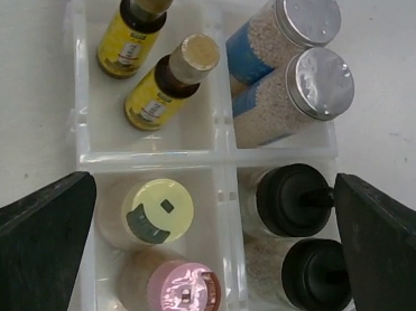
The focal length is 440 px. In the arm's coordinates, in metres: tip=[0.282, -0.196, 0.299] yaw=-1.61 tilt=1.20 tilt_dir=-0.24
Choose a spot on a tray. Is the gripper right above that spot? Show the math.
Tray: at (81, 62)
Going straight down, the gripper lands at: (83, 224)
Error right in the picture ≈ -0.024 m
Error up in the picture ≈ 0.118 m
Picture right, in the arm's axes = (cos(yaw), sin(yaw)) = (cos(-1.61), sin(-1.61)) = (-0.039, -0.999)
Picture up, in the arm's axes = (-sin(yaw), cos(yaw)) = (0.999, -0.039)
Move = error right * picture right + error up * picture up = -0.024 * (-0.039, -0.999) + 0.118 * (0.999, -0.039) = (0.119, 0.019) m
New position = tip + move = (0.282, -0.196) + (0.119, 0.019) = (0.401, -0.177) m
Length of the move = sqrt(0.119^2 + 0.019^2) = 0.121 m
Lined up (within 0.02 m)? 0.121 >= 0.02, so no
